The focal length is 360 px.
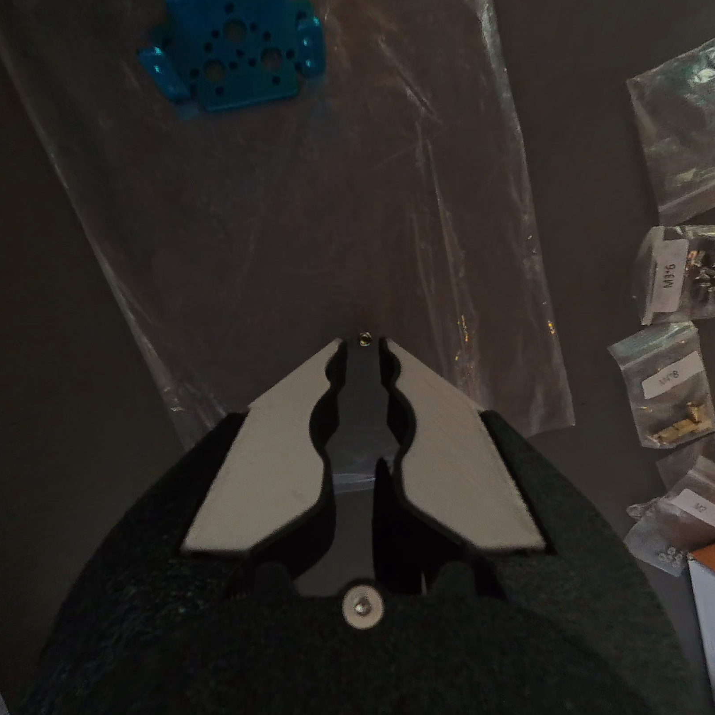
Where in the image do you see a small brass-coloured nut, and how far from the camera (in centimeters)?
(364, 339), 15.6 centimeters

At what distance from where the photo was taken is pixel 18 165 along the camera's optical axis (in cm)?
14.2

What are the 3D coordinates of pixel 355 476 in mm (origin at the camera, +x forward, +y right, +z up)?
(165, -1, -57)

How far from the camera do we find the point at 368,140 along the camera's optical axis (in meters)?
0.145

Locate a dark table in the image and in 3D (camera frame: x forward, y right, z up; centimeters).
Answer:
[25,275], at (14.8, -13.2, 3.2)

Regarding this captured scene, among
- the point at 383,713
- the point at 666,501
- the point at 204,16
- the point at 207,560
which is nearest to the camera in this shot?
the point at 383,713

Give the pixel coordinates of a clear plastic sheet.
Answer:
[356, 192]

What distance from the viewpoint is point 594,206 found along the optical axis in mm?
151

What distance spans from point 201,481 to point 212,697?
0.040 m

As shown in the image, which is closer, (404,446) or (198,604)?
(198,604)

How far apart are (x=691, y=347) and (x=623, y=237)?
0.198ft

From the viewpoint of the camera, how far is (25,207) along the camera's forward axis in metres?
0.144

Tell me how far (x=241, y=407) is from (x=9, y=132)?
0.430ft

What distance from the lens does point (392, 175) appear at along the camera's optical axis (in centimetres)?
14.7

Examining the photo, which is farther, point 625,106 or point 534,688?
point 625,106

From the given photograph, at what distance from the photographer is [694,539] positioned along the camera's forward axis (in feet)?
0.569

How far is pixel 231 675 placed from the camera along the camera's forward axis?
4.3cm

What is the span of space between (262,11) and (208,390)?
0.468ft

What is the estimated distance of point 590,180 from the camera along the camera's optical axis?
15.0 cm

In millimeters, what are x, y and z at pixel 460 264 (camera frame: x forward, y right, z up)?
(153, 44, 39)
